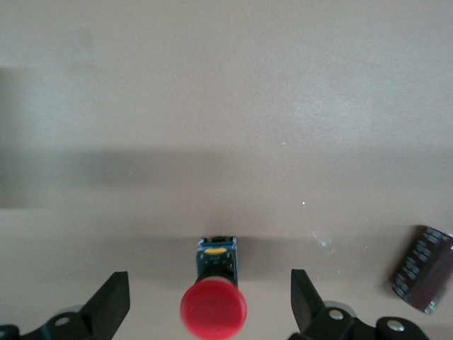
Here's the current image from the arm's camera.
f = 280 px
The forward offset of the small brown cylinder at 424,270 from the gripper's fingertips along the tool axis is 5 centimetres.
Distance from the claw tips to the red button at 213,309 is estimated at 2 centimetres.
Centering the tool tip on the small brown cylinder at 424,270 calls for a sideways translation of 16 centimetres right.
